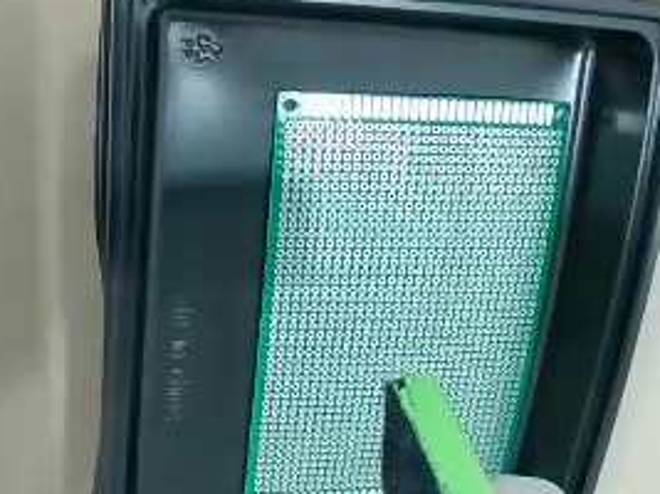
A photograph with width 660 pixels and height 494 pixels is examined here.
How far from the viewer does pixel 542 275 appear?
0.246 meters

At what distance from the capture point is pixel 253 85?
0.208 meters

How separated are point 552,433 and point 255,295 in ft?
0.308

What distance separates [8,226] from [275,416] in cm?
8.8

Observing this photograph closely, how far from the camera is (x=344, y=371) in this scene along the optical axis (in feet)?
0.789

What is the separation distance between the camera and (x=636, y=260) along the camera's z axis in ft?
0.722

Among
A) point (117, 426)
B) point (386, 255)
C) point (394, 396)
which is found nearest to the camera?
point (394, 396)

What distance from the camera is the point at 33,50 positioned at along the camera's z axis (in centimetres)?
19.2

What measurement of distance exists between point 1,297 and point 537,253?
0.142 m

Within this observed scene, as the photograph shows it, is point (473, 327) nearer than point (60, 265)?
No

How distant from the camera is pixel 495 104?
0.226 m

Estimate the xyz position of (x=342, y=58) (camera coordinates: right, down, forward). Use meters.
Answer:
(0.004, -0.045, 0.211)

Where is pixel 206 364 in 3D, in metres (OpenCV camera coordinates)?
(-0.031, 0.031, 0.229)

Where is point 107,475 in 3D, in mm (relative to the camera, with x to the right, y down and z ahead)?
(-53, 57, 213)

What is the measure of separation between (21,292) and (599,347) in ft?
0.485

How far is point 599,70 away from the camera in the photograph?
0.226 m

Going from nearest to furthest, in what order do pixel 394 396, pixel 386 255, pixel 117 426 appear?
pixel 394 396, pixel 117 426, pixel 386 255

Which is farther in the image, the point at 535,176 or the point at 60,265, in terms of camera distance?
the point at 535,176

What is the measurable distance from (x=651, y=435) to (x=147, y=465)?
16.2cm

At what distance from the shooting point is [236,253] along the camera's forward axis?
0.725 ft

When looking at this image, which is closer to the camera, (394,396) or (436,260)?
(394,396)

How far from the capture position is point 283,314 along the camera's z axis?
9.06 inches

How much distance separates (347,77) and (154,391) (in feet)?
0.308
